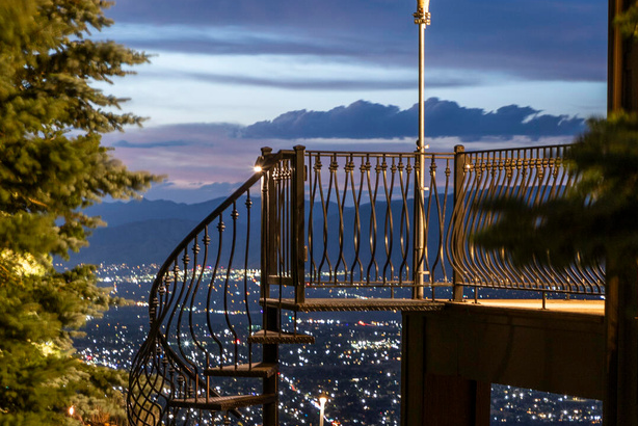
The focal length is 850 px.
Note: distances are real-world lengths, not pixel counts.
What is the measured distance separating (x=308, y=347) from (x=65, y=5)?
126ft

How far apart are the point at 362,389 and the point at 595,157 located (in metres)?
33.6

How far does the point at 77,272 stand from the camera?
1031 cm

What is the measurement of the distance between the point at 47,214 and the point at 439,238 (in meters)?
3.34

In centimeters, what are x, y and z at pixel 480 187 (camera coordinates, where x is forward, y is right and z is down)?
(663, 125, -19)

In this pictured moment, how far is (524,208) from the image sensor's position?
1.46m

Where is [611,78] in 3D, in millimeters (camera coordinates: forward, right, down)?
(4916, 1661, -761)

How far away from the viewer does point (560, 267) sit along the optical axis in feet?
4.70

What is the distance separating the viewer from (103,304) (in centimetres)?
1074

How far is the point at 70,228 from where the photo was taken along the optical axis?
9.52 m

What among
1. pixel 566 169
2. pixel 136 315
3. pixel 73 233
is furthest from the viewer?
pixel 136 315

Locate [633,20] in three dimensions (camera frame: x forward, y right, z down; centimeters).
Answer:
(173, 63, -38)

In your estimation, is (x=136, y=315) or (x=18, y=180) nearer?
(x=18, y=180)

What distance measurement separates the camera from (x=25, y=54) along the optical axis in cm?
674

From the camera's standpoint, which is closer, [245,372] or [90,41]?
[245,372]

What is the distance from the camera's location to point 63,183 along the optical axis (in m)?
6.41

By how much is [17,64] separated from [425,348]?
3797 mm

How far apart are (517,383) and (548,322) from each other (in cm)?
51

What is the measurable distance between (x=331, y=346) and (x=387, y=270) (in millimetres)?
43191

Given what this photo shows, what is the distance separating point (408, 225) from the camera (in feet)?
22.9

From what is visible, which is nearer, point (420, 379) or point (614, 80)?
point (614, 80)

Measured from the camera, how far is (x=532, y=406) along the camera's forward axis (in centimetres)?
3844

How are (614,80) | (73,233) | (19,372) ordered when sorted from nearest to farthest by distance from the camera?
(614,80) < (19,372) < (73,233)
